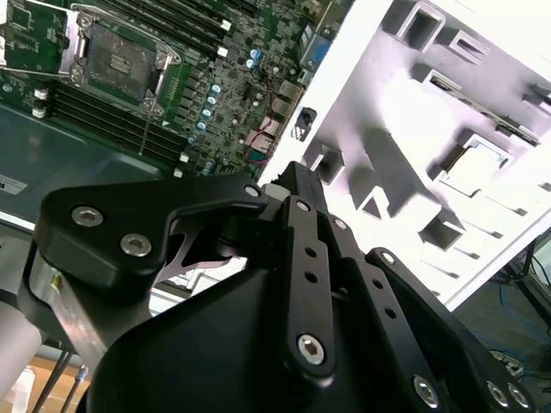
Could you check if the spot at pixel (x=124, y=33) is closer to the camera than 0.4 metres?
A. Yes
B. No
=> A. Yes
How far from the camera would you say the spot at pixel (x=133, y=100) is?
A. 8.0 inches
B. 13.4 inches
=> B. 13.4 inches
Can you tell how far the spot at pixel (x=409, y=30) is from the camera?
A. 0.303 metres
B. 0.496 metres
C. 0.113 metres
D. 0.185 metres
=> A. 0.303 metres
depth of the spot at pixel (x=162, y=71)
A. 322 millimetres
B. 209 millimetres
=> A. 322 millimetres
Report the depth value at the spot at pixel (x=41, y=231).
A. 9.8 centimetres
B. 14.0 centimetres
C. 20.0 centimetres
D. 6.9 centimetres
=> D. 6.9 centimetres
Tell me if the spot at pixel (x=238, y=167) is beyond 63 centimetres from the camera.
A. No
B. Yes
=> A. No
